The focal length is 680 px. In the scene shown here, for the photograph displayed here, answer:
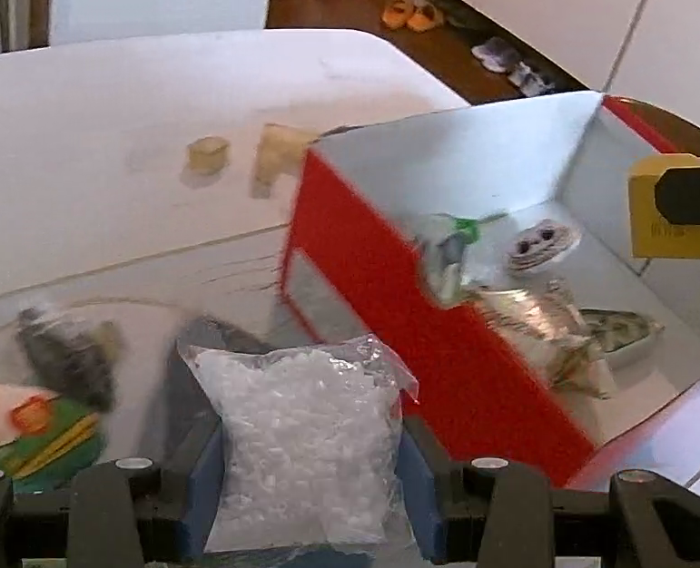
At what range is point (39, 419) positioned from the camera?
0.906 feet

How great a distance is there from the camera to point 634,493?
0.090m

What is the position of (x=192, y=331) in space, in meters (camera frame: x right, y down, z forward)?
(-0.090, 0.027, 0.382)

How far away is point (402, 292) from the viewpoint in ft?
1.038

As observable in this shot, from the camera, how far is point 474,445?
0.990ft

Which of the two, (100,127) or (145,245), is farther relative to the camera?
(100,127)

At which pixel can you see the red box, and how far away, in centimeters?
(415, 328), 31.7 centimeters

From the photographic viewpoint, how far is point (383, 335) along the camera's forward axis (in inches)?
13.33

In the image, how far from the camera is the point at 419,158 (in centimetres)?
41.1

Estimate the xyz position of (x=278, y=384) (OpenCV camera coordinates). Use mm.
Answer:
(-16, 23, 151)

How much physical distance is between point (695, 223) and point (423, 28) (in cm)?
268.9

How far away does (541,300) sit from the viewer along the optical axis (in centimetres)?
39.6

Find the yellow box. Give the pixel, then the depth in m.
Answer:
(645, 227), 0.212 m

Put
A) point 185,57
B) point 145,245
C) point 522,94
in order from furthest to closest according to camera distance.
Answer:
point 522,94 → point 185,57 → point 145,245

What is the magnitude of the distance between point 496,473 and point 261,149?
429 mm

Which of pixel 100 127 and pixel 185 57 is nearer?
pixel 100 127

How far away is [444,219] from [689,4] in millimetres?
1819

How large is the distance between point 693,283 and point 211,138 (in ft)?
1.249

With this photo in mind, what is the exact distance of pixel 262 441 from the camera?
143 millimetres
